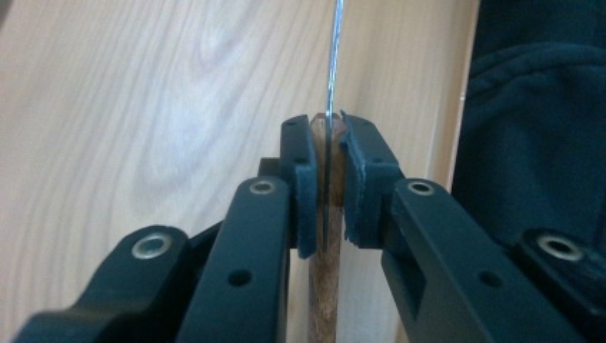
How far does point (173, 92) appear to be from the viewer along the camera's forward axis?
0.163 meters

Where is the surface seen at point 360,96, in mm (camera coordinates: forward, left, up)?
(175, -32, 42)

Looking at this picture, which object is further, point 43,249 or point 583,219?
point 583,219

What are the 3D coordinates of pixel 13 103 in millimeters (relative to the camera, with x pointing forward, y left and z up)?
(153, 144, 34)

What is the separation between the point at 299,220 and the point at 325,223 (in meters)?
0.019

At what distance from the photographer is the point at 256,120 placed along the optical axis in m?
0.165

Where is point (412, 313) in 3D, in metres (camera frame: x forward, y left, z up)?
(0.069, -0.024, -0.032)

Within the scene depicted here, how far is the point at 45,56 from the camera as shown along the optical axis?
0.159m

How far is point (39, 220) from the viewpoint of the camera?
146 mm

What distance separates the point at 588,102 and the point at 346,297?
18.4 centimetres

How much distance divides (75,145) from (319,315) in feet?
0.467

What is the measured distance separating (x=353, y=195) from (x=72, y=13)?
0.182 metres

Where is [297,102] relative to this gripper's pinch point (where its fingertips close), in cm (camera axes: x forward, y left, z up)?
(6.2, 0.8, 3.3)

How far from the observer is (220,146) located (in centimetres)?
16.1

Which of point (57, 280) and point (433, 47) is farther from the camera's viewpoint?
point (433, 47)

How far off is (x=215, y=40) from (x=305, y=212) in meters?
0.131

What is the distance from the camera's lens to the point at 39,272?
14.2cm

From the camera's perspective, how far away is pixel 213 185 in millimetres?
157

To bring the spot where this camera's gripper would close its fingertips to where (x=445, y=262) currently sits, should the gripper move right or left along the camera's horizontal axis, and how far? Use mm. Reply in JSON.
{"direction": "right", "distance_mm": 20}

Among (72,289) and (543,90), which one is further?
(543,90)

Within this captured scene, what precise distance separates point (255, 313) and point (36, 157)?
16.4cm

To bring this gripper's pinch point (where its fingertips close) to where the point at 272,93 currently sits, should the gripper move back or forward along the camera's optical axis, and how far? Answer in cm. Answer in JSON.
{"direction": "forward", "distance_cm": 6.1}

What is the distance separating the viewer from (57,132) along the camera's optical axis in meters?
0.153

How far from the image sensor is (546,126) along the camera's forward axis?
0.608 feet

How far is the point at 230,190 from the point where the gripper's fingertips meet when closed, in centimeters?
6.6
